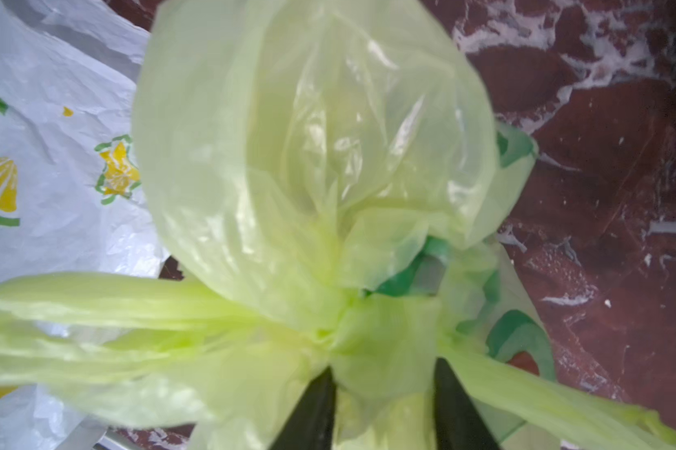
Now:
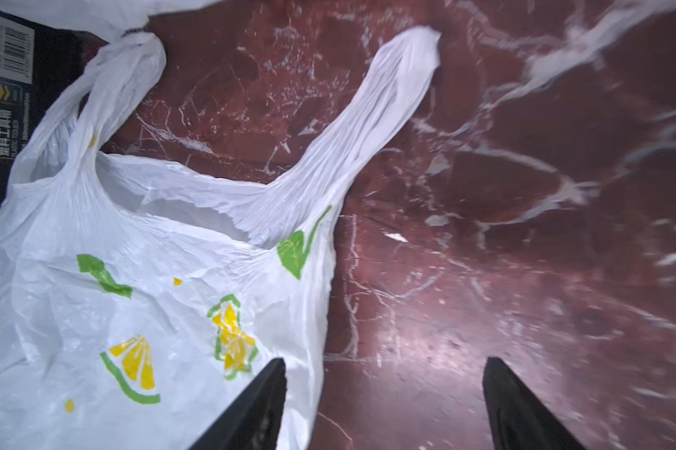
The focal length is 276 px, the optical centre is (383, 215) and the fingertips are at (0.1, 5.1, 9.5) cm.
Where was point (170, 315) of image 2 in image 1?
[50, 146]
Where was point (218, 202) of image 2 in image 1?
[133, 51]
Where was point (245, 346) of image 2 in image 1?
[129, 181]
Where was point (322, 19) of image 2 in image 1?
out of view
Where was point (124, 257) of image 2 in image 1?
[7, 70]
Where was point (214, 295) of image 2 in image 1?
[107, 134]
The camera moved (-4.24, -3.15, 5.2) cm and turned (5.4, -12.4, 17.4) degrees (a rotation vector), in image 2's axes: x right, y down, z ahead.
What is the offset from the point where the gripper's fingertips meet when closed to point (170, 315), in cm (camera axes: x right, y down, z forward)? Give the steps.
In image 1: (50, 146)
Lens distortion: small, but non-square pixels can throw off triangulation
Estimated depth ~ 22.6 cm
Right of the camera ~ -17.5 cm
Down from the camera ~ 7.6 cm
From the fingertips = (right, down, depth) - fingertips = (-17.5, 7.6, 22.6) - (0.1, 5.1, 9.5) = (-17.6, 2.5, 13.1) cm
Between the fingers? no
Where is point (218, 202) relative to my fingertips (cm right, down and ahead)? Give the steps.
In image 1: (133, 51)
Lens distortion: small, but non-square pixels can throw off triangulation
Estimated depth ~ 20.6 cm
Right of the camera = (x - centre x) * depth / focal length = (218 - 383) * 20.6 / 276 = -12.3 cm
Down from the camera = (y - centre y) * depth / focal length = (202 - 215) * 20.6 / 276 = -1.0 cm
From the fingertips = (right, down, depth) - fingertips = (-12.3, -1.0, 20.6) - (0.1, 5.1, 9.5) = (-12.4, -6.1, 11.1) cm
Between the fingers? no
